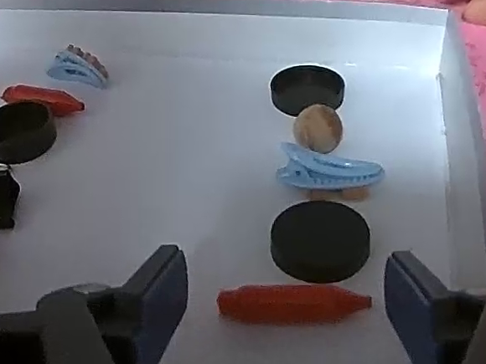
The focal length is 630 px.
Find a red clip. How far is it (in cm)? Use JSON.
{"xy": [292, 302], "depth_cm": 18.0}
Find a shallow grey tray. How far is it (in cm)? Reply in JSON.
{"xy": [467, 147], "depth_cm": 21.6}
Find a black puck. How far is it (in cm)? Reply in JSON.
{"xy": [321, 241], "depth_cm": 20.4}
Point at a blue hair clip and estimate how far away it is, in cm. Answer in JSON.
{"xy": [329, 172], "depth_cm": 22.7}
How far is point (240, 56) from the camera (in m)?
0.31
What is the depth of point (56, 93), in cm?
27.0
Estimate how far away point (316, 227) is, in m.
0.21
